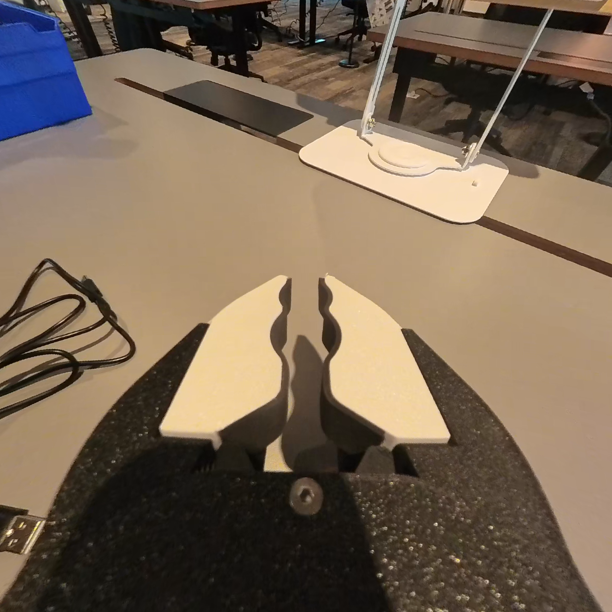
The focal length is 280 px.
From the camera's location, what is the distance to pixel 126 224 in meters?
0.266

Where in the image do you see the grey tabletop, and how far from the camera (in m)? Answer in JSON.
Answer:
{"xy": [185, 214], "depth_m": 0.278}

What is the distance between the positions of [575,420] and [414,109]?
315.5 centimetres

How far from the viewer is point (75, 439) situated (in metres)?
0.158

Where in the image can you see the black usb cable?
(46,343)

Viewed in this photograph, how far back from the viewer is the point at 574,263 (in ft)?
0.835

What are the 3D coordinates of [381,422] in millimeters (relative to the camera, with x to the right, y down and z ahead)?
(17, 26, 65)

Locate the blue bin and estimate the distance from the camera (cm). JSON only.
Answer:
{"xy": [20, 79], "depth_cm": 33.3}

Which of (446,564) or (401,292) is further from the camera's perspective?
(401,292)

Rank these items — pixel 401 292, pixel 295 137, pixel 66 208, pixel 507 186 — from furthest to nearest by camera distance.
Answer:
pixel 295 137 → pixel 507 186 → pixel 66 208 → pixel 401 292

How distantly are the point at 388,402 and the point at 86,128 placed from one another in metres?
0.521

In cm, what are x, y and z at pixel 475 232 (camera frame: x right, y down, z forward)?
(16.6, -7.2, 27.7)

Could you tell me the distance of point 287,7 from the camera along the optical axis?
432.2 cm

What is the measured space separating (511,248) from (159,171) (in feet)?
1.240

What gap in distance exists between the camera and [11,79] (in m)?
0.328

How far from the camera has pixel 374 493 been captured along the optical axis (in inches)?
1.97

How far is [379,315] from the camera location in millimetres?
98

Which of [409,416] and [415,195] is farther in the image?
[415,195]

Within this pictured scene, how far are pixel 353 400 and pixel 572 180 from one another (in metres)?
0.450

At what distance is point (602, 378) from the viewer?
0.190 meters
